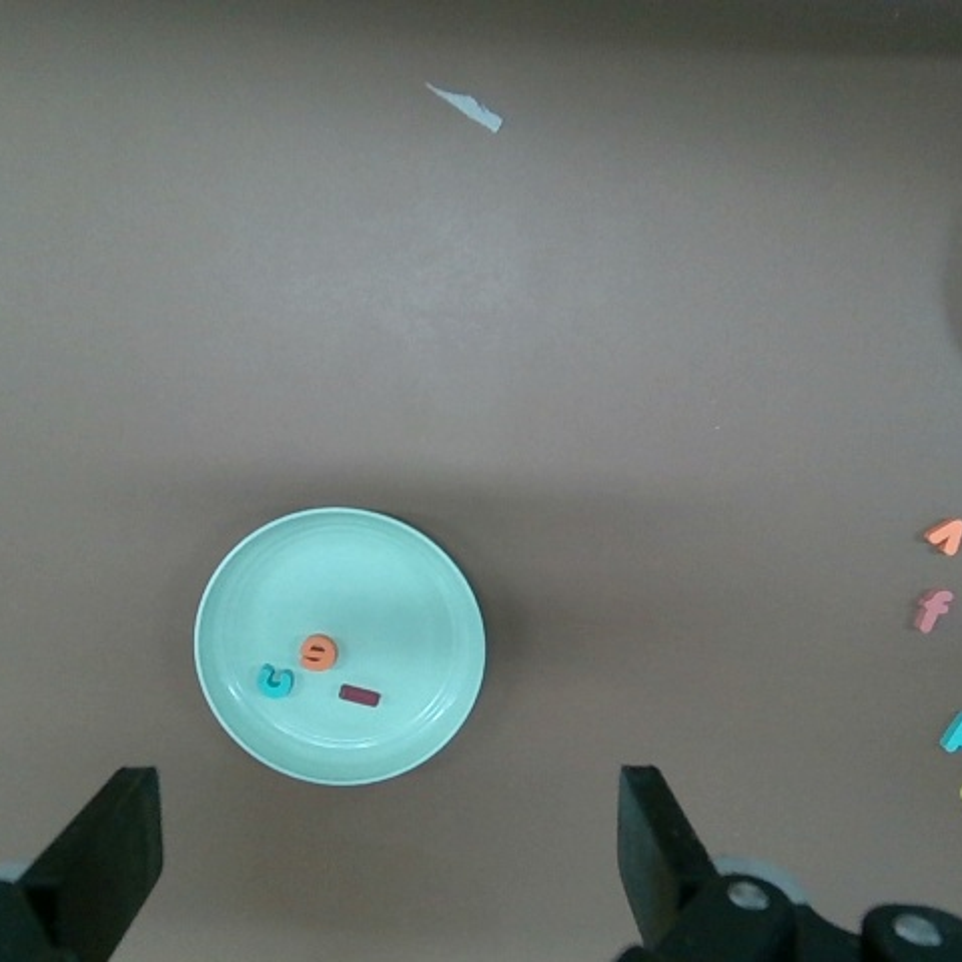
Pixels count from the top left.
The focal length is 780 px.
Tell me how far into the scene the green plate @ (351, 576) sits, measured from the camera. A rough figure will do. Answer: It's about 54 cm away.
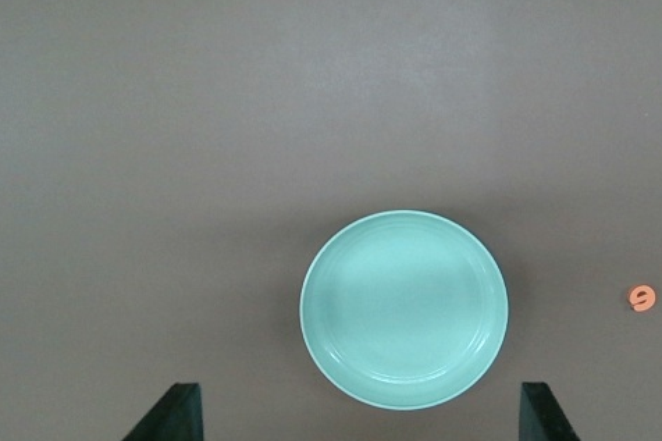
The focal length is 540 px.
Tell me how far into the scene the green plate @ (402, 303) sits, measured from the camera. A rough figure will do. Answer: It's about 53 cm away.
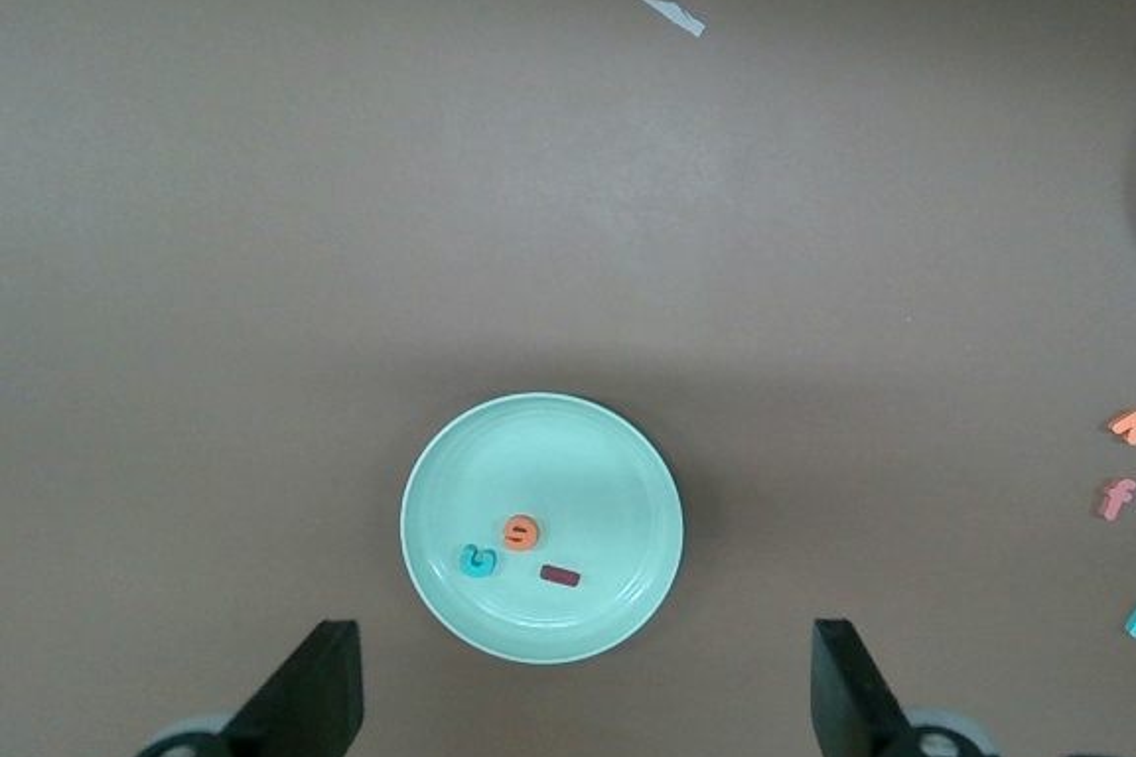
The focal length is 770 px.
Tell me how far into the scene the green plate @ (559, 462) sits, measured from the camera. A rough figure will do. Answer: It's about 55 cm away.
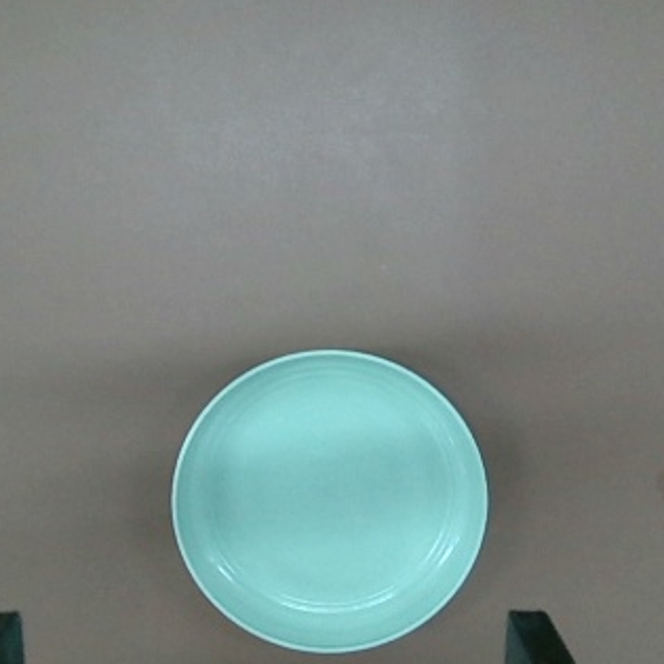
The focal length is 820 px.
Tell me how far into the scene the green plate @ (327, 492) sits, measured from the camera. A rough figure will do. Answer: It's about 53 cm away.
